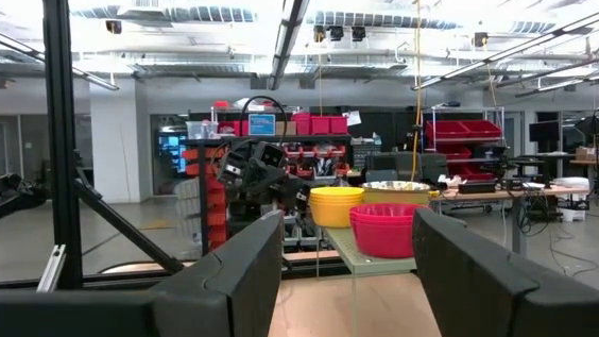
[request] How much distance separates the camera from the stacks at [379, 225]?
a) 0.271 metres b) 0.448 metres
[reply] b
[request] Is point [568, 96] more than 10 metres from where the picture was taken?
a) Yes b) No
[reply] b
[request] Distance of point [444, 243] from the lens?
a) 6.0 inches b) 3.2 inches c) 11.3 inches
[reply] b
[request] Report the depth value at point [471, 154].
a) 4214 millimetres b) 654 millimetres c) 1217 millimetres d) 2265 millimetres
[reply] a
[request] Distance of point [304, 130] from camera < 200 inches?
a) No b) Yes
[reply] b
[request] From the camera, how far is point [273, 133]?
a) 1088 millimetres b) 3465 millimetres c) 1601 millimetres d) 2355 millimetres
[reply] d
